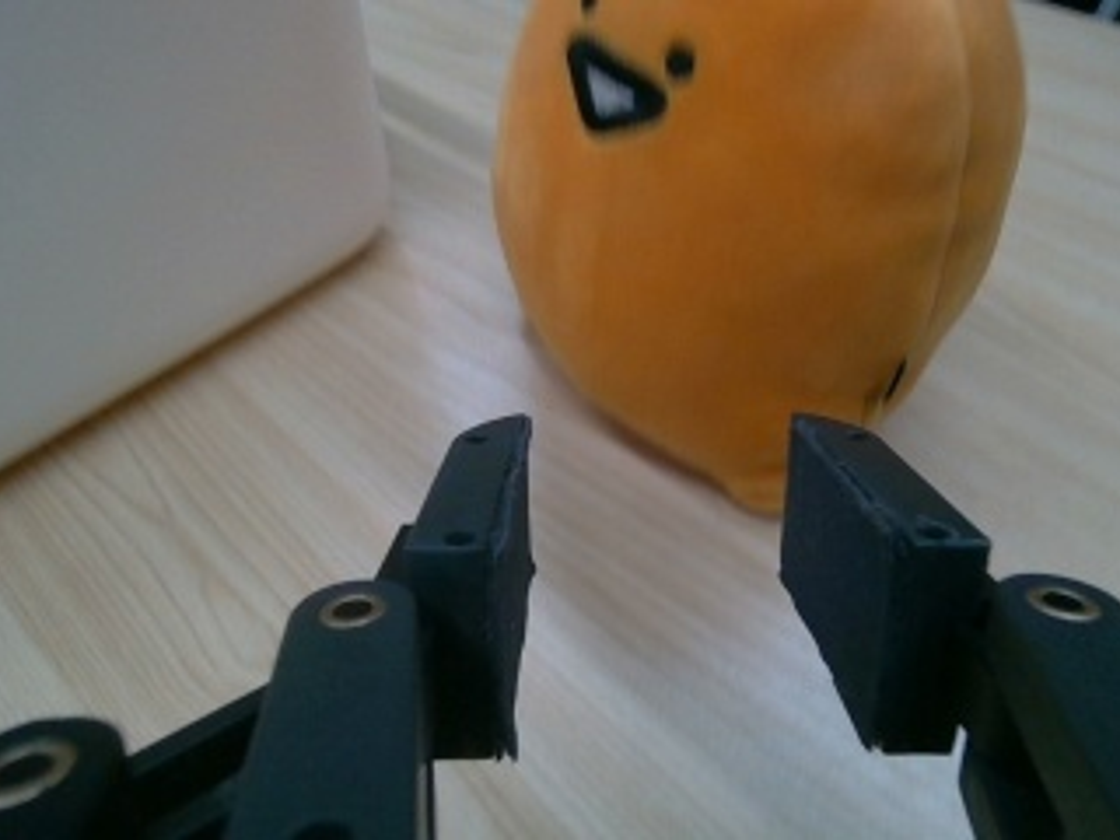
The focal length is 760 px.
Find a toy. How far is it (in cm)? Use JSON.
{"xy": [757, 166], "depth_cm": 14.4}
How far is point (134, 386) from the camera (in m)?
0.22
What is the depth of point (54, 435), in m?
0.22
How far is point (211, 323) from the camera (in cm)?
22.2
